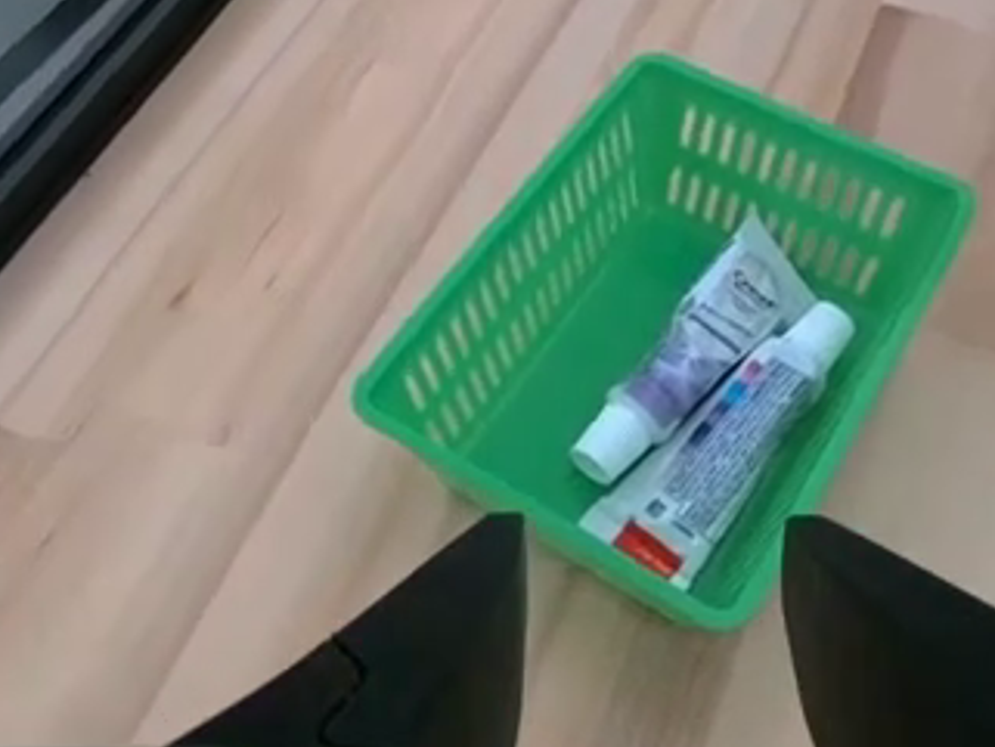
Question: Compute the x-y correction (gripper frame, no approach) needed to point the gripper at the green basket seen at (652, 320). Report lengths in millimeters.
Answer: You'd move 16 mm right and 34 mm down.

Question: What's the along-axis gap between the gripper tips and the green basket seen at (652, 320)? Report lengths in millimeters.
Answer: I'd say 220 mm.

